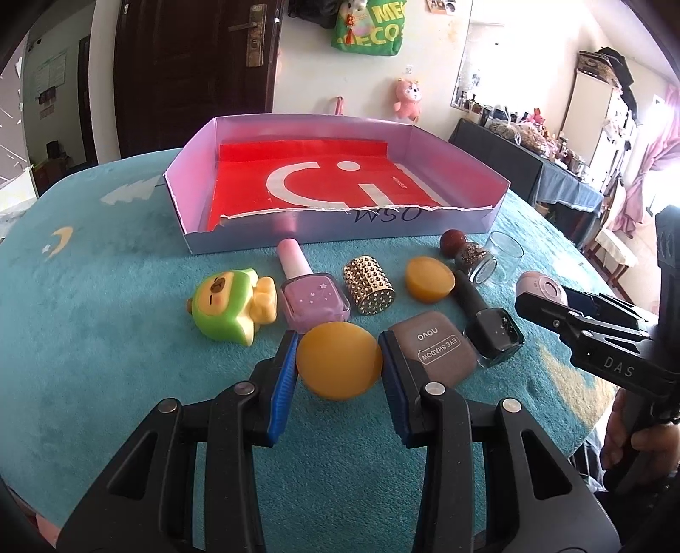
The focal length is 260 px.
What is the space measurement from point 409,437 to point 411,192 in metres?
0.30

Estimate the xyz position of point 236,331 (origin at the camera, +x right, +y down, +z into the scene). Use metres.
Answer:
(-0.050, 0.030, 0.122)

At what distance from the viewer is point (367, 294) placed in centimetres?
15.7

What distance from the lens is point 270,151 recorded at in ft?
1.09

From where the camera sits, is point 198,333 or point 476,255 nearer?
point 198,333

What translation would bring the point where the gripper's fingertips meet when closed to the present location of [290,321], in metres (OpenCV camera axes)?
(-0.026, -0.007, 0.011)

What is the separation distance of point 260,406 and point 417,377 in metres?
0.05

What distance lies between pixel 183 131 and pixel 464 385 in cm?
121.6

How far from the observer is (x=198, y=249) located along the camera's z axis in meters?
0.18

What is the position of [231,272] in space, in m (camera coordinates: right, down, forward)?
(-0.057, 0.000, 0.134)

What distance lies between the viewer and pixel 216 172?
0.29 m

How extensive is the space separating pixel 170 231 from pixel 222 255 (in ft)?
0.23

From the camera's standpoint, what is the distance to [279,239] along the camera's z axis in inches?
7.70

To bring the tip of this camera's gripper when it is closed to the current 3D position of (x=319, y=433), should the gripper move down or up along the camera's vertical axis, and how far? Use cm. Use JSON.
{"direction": "down", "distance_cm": 4.2}

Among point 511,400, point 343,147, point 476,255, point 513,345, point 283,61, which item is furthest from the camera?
point 283,61

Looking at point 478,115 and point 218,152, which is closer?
point 218,152

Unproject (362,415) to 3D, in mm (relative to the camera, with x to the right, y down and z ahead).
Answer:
(13, 72, 117)

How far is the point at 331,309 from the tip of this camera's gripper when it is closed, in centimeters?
2.0

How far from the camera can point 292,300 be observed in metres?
0.14

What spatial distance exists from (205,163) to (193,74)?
0.88 meters

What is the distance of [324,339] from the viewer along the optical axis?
0.11 metres

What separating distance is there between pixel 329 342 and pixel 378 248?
0.13 m

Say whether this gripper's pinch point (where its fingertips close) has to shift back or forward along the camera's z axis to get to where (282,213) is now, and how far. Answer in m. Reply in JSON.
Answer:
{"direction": "forward", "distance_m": 0.039}

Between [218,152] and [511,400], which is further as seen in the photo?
[218,152]

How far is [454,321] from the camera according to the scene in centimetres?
17.0

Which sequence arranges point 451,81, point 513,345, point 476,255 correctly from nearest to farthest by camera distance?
point 513,345 < point 476,255 < point 451,81

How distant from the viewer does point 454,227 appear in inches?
9.62
